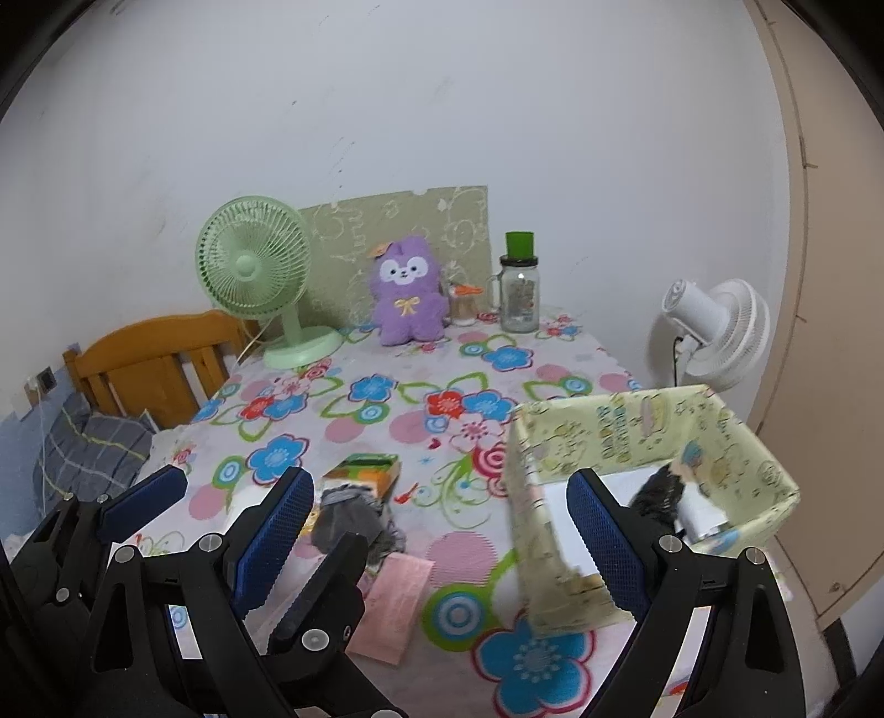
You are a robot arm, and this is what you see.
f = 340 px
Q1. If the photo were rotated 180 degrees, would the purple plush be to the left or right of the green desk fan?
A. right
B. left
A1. B.

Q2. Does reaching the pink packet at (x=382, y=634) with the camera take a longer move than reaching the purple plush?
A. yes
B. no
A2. B.

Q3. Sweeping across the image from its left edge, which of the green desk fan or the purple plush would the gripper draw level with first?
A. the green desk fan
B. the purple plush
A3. A.

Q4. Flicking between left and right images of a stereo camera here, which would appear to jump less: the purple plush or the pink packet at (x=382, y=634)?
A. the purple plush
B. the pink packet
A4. A.

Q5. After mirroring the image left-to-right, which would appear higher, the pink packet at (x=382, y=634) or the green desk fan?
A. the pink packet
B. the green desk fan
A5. B.

